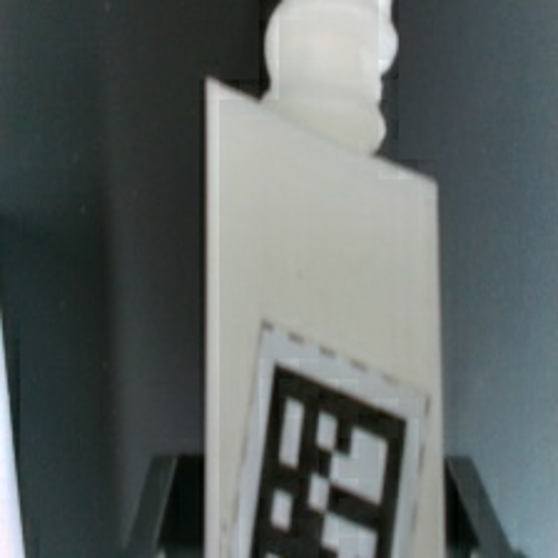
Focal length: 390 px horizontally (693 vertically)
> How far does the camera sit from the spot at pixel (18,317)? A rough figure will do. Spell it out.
Eleven centimetres.
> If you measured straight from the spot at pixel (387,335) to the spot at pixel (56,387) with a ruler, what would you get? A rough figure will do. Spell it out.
Ten centimetres.
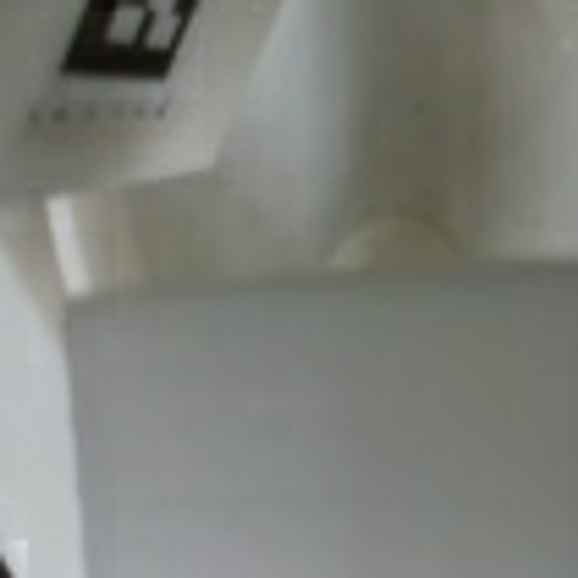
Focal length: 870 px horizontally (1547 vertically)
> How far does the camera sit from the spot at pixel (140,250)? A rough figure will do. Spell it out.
Fourteen centimetres.
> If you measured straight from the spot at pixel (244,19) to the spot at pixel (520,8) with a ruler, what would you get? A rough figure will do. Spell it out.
Five centimetres.
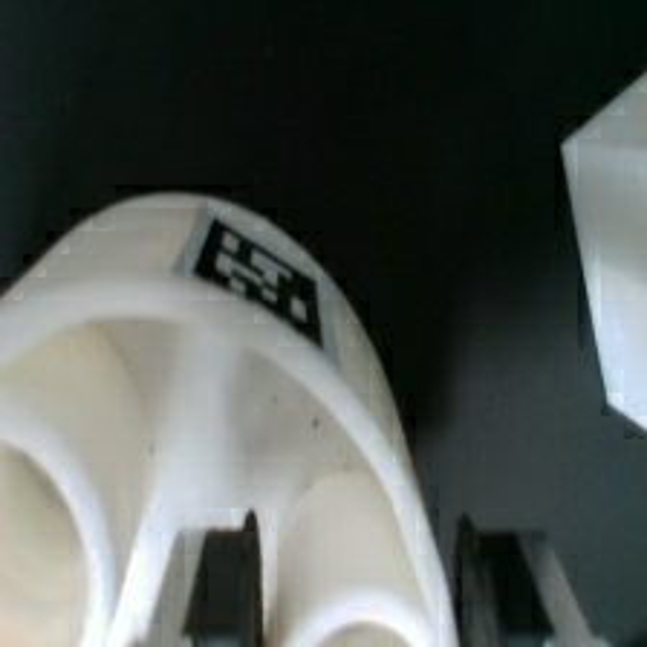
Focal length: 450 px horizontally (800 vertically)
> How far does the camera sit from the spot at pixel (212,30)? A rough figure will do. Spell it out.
Eight centimetres.
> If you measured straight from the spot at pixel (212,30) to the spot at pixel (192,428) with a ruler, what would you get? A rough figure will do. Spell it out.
Four centimetres.
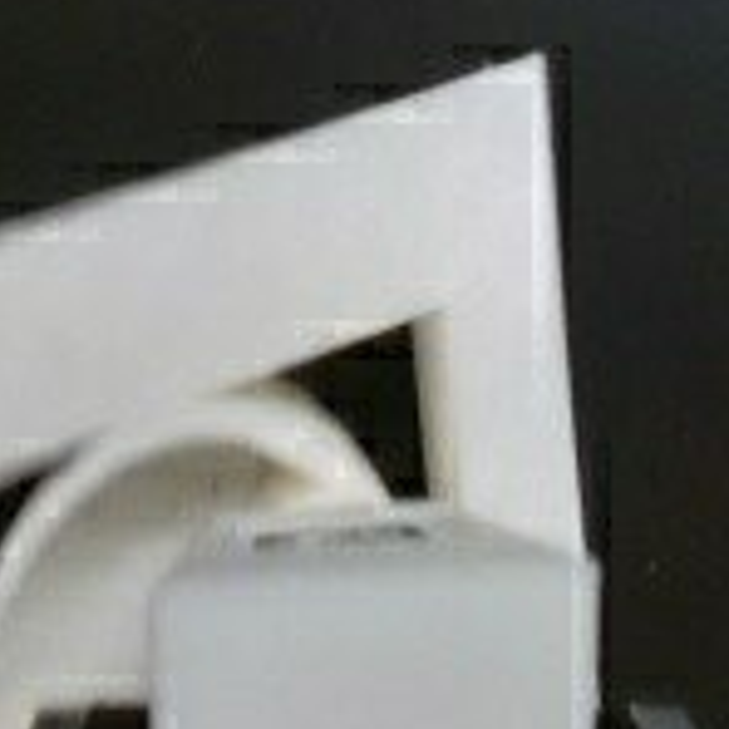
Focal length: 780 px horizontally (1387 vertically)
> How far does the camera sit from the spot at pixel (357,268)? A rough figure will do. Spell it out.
Thirteen centimetres.
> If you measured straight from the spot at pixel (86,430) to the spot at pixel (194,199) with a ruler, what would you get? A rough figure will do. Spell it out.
Three centimetres.
